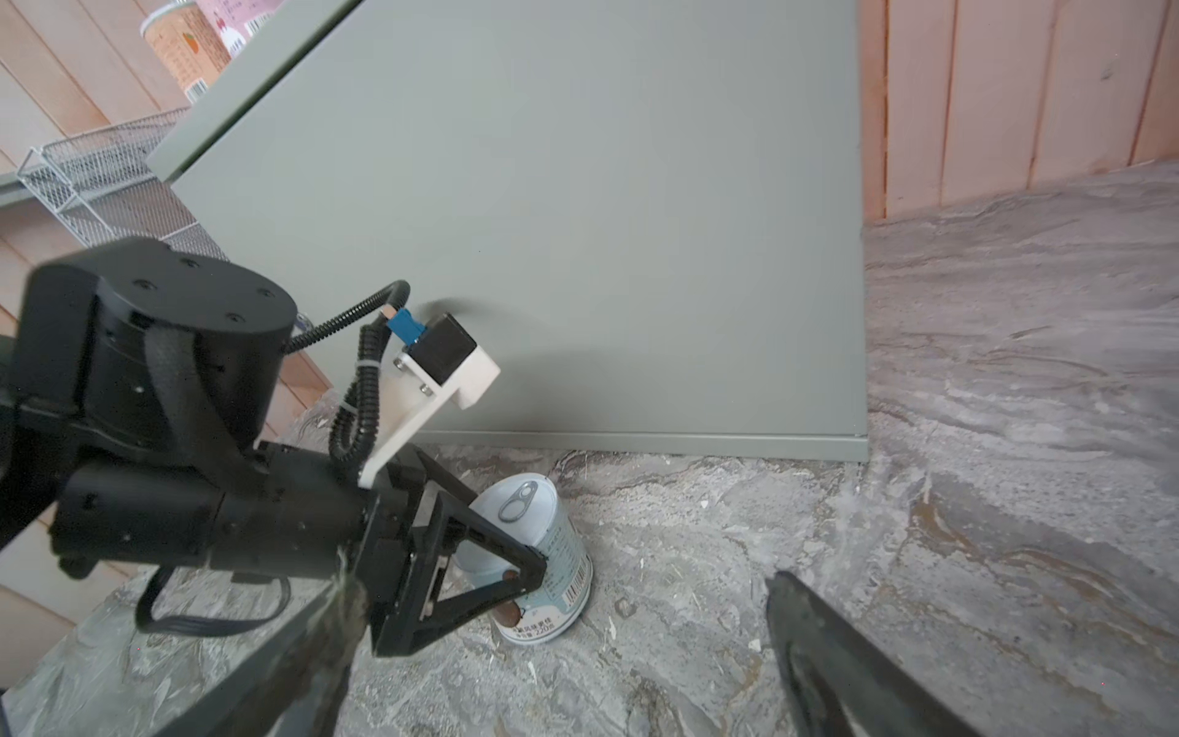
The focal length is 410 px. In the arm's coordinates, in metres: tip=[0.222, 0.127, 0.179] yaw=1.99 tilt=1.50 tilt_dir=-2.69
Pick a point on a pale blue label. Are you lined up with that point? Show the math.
Pale blue label: at (562, 567)
Where the gripper would land if lowered straight down: below the image
Gap right in the image ~ -0.054 m
Gap up in the image ~ 0.100 m
Image right, in the arm's axes = (cos(yaw), sin(yaw)) = (cos(1.99), sin(1.99)) = (-0.407, 0.913)
Image up, in the arm's axes = (-sin(yaw), cos(yaw)) = (-0.913, -0.407)
Move = gap right * image right + gap up * image up = -0.054 * (-0.407, 0.913) + 0.100 * (-0.913, -0.407) = (-0.069, -0.090) m
New position = tip + move = (0.222, 0.127) + (-0.069, -0.090) = (0.153, 0.037) m
Distance to move = sqrt((-0.069)**2 + (-0.090)**2) = 0.113 m
Lined up (within 0.02 m)? 0.113 >= 0.02, so no
